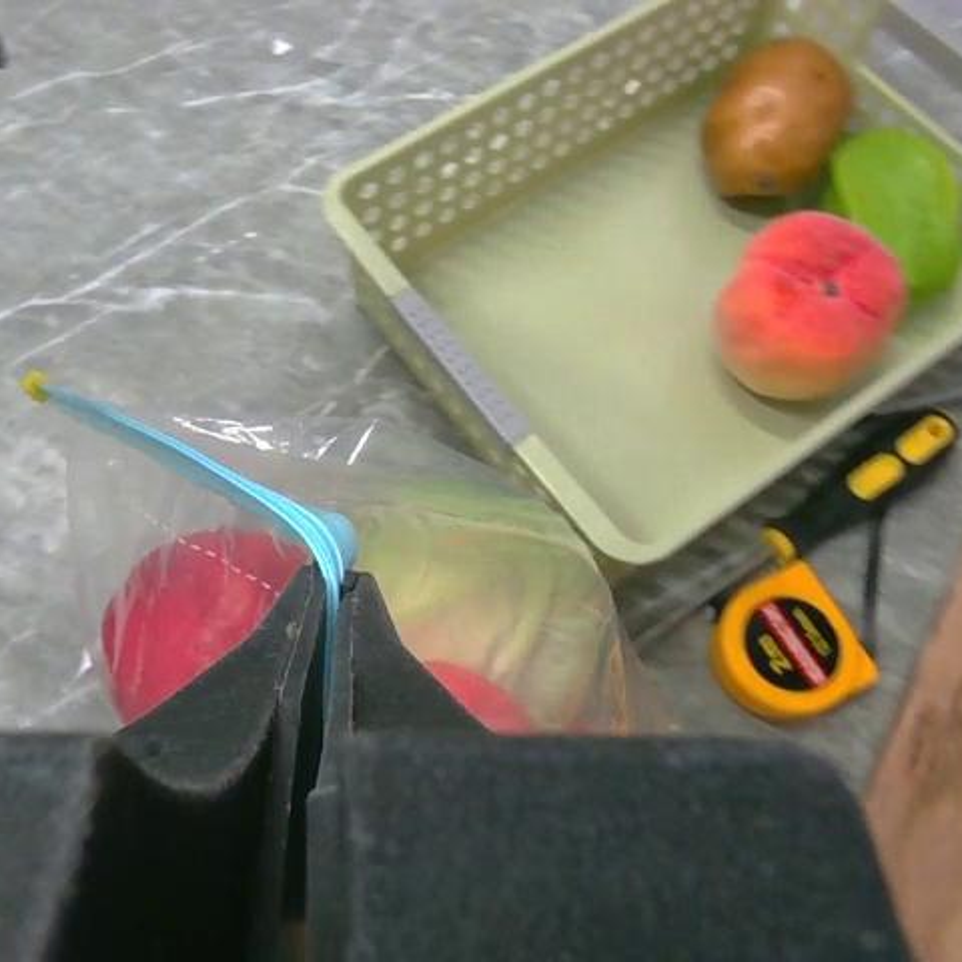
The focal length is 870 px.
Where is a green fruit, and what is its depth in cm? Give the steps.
Location: (892, 191)
Edges: (845, 140), (961, 262)
Size in pixels = √((961 − 845)² + (262 − 140)²) = 168 px
Physical size ≈ 8.1 cm
Depth = focal length × physical size / size in pixels = 870 × 8.1 / 168 = 41.9 cm
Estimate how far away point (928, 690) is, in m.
0.355
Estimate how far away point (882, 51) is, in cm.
42.7
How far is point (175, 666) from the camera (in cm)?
22.4
